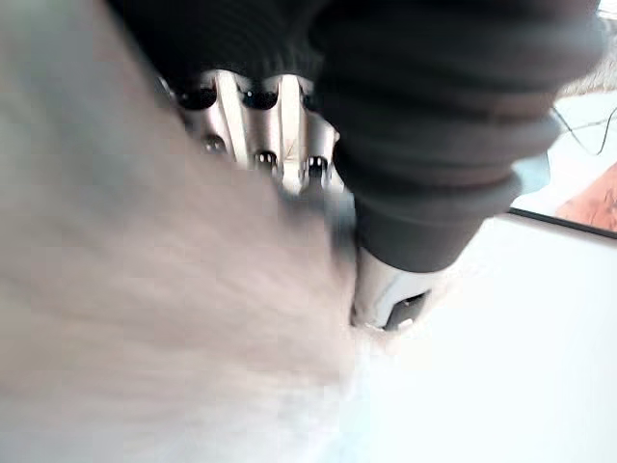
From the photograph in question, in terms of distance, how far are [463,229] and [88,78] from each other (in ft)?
0.346

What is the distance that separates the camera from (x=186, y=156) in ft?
0.301

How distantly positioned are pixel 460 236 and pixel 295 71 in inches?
2.55

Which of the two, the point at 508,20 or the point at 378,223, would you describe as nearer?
the point at 508,20

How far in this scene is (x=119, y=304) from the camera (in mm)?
73

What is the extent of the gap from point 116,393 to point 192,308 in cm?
2.7

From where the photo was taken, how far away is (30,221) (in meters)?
0.060

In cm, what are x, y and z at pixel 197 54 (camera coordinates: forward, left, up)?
(11.0, 4.5, 6.9)

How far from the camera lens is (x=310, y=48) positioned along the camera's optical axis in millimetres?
59

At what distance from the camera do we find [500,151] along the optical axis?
6.1 centimetres

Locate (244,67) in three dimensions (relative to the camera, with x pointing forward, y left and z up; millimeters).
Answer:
(111, 27, 65)

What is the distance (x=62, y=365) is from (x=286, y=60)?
84 millimetres

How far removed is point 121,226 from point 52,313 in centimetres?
2.4

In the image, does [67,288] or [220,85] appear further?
[220,85]

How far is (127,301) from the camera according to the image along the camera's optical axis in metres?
0.074

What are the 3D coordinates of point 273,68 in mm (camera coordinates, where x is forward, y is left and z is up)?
(79, 12, 46)

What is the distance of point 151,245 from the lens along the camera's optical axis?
0.081 metres

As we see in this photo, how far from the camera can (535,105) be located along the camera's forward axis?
2.14 inches

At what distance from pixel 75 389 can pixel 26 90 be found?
0.208 feet

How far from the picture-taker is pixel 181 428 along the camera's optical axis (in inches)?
3.22

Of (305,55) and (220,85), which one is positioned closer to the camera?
(305,55)
